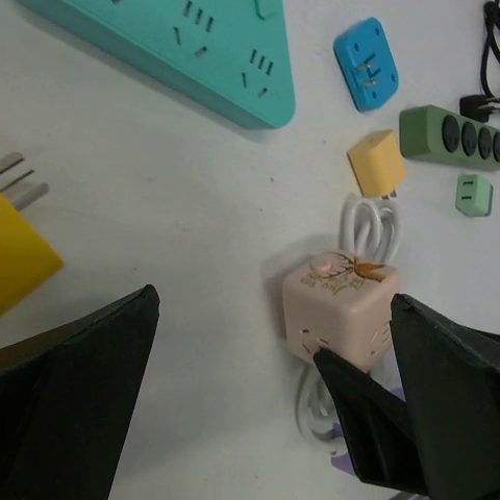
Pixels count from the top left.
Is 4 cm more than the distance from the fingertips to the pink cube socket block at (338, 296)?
no
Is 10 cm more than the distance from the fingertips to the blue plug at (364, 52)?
no
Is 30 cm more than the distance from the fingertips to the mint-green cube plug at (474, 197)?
no
